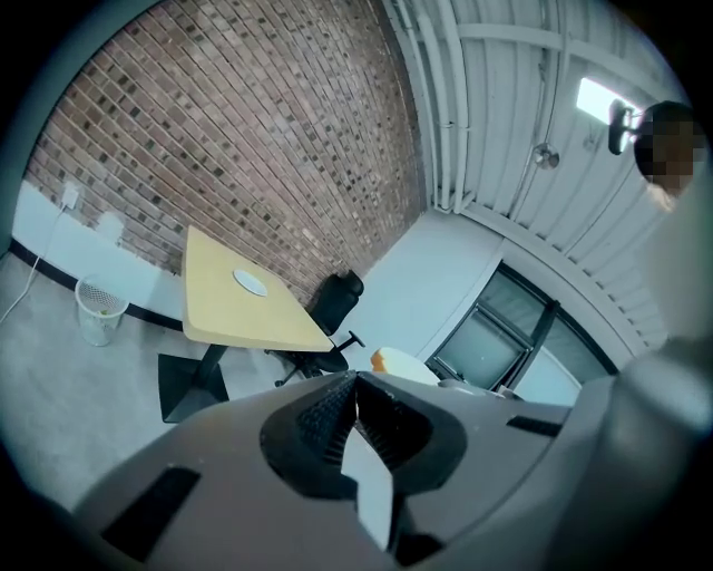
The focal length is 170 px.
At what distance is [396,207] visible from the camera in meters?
1.791

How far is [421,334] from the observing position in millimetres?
1708

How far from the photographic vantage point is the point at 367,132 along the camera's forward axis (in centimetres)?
101.7

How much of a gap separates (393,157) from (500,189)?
138.5 cm

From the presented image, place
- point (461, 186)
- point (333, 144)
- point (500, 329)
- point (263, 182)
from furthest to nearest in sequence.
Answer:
point (500, 329)
point (461, 186)
point (333, 144)
point (263, 182)

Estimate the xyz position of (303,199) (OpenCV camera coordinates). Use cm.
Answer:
(-37.2, -61.0, 106.0)

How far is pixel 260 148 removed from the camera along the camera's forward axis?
0.693m

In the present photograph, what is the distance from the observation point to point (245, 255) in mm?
1009

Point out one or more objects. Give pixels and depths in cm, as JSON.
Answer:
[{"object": "plate", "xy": [251, 282], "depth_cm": 63.5}]

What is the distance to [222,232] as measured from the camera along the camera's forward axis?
81.8 cm

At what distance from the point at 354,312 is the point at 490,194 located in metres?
2.325

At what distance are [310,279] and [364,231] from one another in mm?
733

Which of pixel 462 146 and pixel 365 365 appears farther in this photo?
pixel 365 365

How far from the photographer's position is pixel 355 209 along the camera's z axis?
142.8 cm

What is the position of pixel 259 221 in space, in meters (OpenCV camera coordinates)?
(-0.626, -0.418, 0.944)

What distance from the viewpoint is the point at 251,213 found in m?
0.883

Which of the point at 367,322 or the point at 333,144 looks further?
the point at 367,322

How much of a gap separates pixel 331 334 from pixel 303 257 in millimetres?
929
